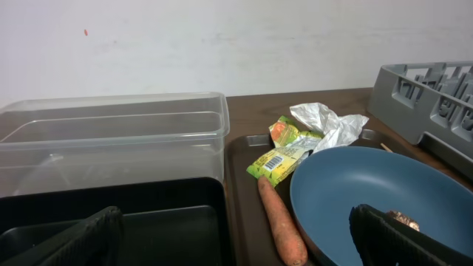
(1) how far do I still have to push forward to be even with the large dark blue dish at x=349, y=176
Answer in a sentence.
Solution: In the pointing direction, the distance still to close between the jaws and the large dark blue dish at x=349, y=176 is 7.9in.
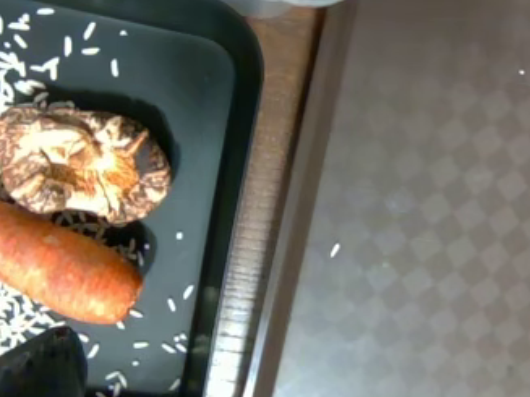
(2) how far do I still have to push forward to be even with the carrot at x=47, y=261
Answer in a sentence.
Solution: In the pointing direction, the distance still to close between the jaws and the carrot at x=47, y=261 is 3.3in.
